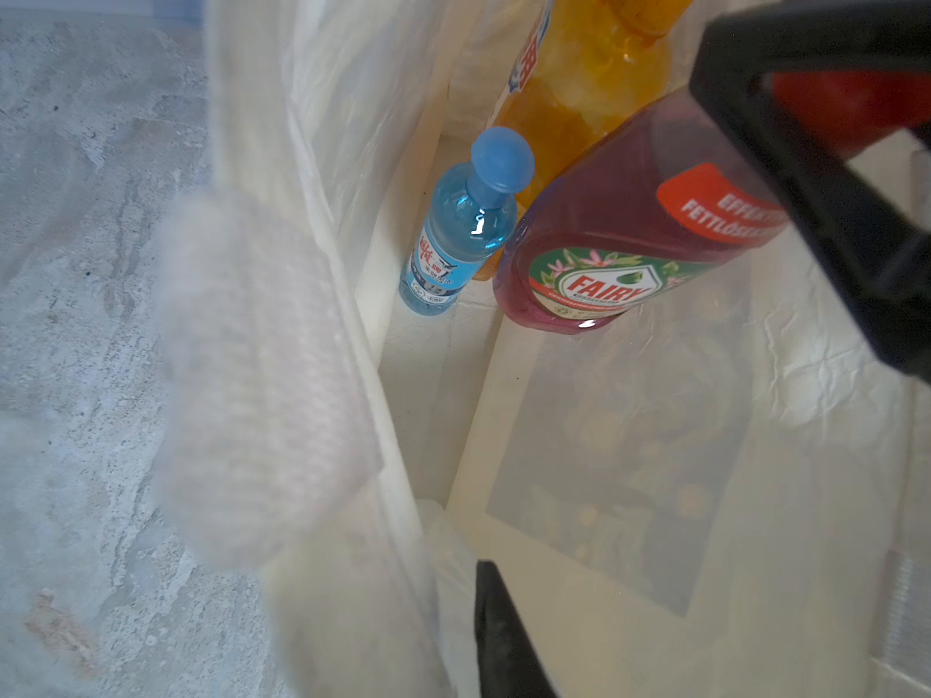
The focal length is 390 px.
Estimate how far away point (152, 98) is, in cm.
30.1
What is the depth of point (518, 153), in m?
0.18
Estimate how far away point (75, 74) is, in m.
0.29
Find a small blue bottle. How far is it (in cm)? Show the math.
Pixel: (472, 212)
Edge pixels: (429, 207), (507, 238)
Span in pixels = √((507 - 429)² + (238 - 207)²) = 84 px
Real span ≈ 4.6 cm
Distance from the camera = focal length · real span / span in pixels = 390 · 4.6 / 84 = 21.4 cm
